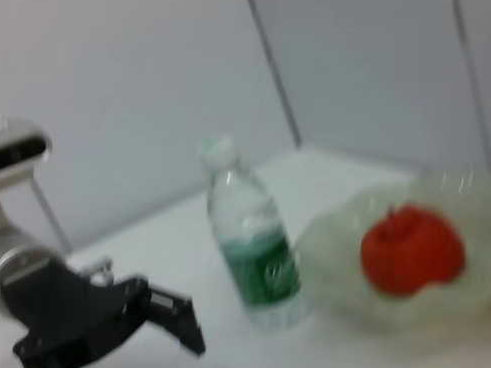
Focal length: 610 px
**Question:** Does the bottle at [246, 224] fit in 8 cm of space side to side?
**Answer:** Yes

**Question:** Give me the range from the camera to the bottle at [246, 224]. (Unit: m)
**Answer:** 0.497 m

